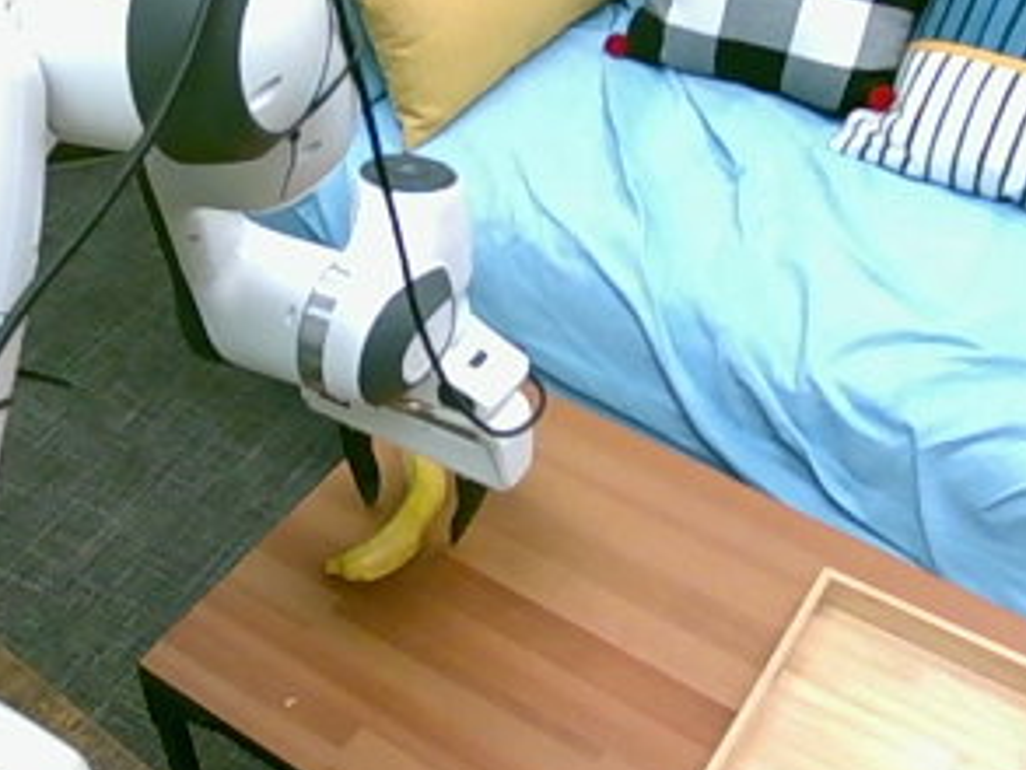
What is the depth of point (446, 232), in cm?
95.8
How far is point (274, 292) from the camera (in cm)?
93.0
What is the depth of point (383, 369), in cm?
91.6
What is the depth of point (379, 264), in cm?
92.9
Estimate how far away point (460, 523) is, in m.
1.164
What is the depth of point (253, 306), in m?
0.930
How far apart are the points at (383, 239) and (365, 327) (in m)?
0.066
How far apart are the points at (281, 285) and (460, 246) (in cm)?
13.4
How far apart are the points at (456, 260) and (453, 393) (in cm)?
10.5
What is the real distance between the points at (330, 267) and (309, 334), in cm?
5.0
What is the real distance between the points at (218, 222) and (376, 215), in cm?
16.5
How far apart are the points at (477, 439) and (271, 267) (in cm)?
23.0
